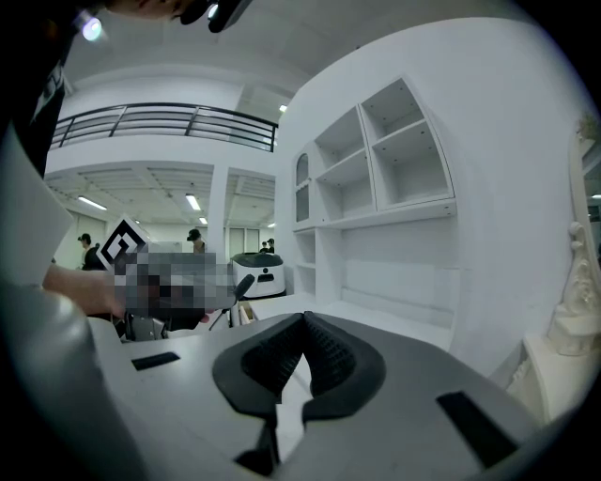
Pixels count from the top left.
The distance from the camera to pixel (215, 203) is 1868mm.
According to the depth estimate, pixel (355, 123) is 748mm from the camera.
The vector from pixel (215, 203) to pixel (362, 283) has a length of 2123mm.
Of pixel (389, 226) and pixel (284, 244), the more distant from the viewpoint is pixel (284, 244).
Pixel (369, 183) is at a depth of 847mm.
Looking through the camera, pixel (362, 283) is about 874mm away.
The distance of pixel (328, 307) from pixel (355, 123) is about 1222mm.
